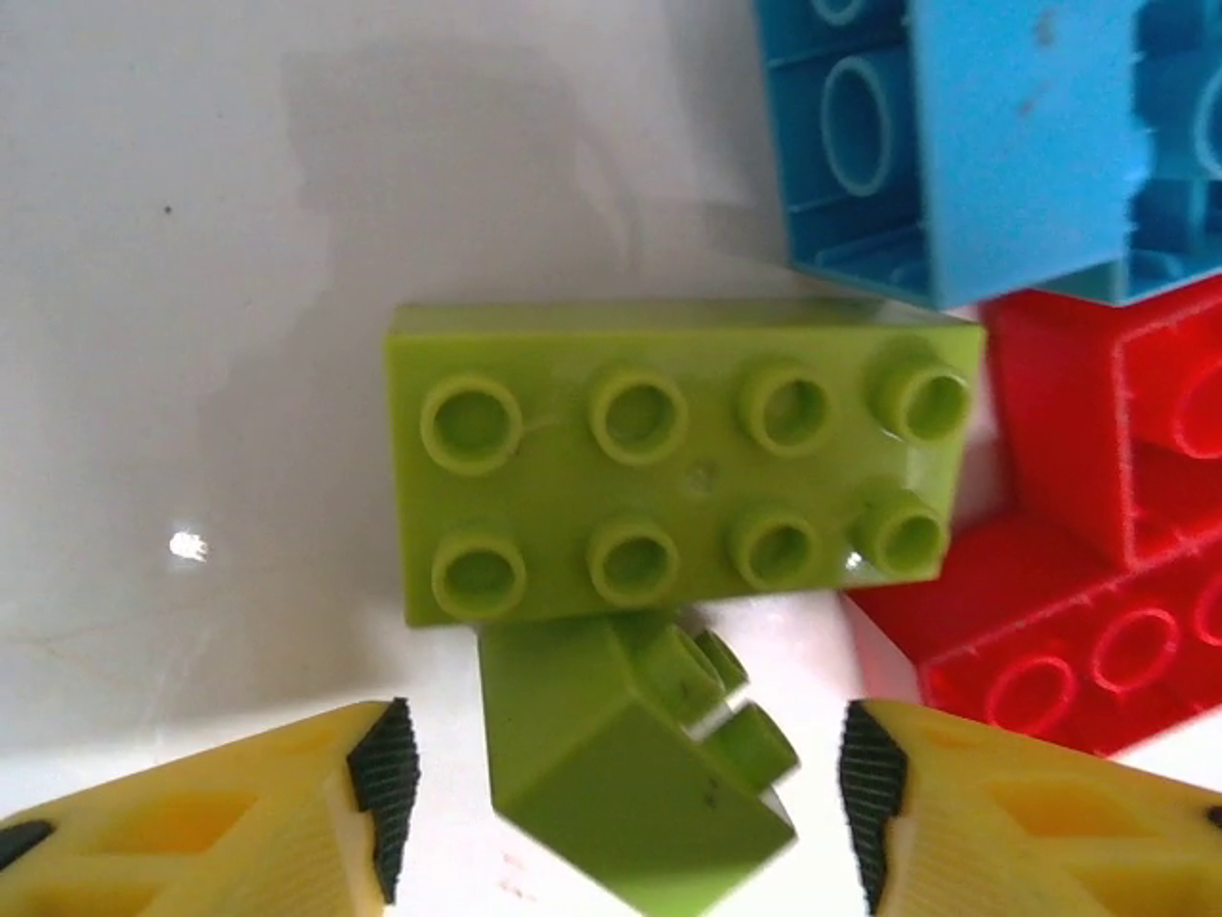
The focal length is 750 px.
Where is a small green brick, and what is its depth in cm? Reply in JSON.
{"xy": [621, 457], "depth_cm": 7.3}
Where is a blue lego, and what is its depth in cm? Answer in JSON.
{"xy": [978, 151], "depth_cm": 6.1}
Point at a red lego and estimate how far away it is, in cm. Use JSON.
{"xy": [1110, 392], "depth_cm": 8.3}
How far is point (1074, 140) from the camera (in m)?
0.062
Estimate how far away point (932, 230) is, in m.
0.063
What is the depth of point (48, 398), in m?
0.081
